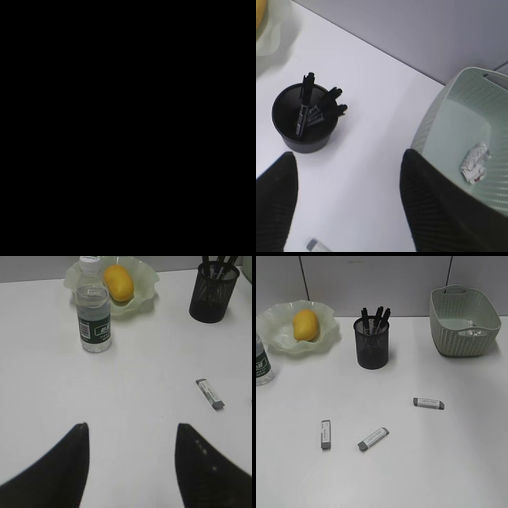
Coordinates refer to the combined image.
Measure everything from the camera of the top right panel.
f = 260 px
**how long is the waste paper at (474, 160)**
7.0 centimetres

